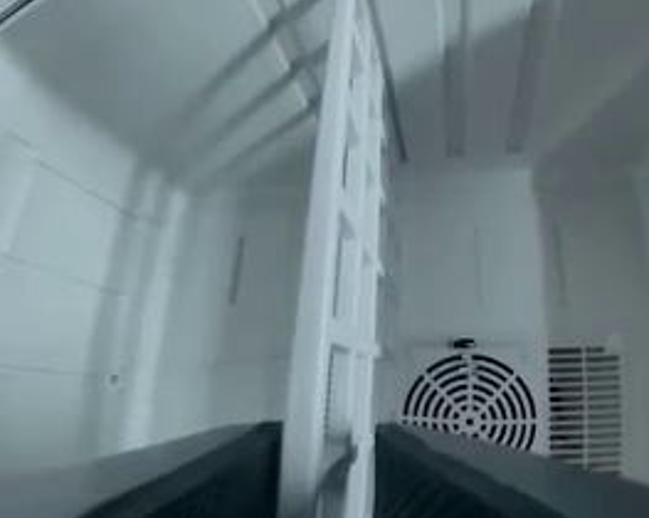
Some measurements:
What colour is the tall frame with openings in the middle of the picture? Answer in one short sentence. The tall frame is white.
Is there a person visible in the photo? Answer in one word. No
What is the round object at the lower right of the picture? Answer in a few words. A round fan grille
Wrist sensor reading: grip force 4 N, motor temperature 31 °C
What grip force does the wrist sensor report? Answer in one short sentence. The grip force is 4 N.
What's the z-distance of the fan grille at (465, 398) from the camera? 7.9 inches
